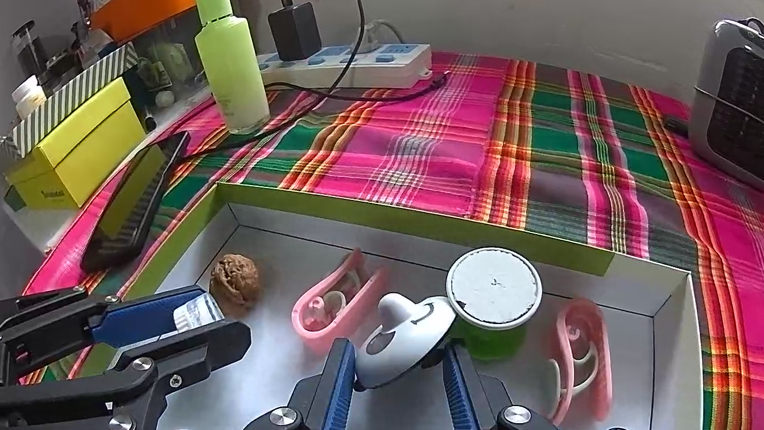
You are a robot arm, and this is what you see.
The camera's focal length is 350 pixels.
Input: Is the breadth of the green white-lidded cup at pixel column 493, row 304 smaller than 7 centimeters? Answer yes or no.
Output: Yes
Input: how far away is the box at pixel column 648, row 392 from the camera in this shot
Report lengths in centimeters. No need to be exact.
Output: ~11 centimeters
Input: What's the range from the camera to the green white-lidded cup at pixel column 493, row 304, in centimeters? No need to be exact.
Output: ~11 centimeters
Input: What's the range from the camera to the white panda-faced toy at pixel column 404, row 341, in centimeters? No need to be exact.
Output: ~10 centimeters
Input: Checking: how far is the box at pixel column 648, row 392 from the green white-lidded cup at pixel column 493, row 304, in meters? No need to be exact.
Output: ~0.08 meters
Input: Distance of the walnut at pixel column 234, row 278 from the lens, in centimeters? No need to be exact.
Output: ~15 centimeters
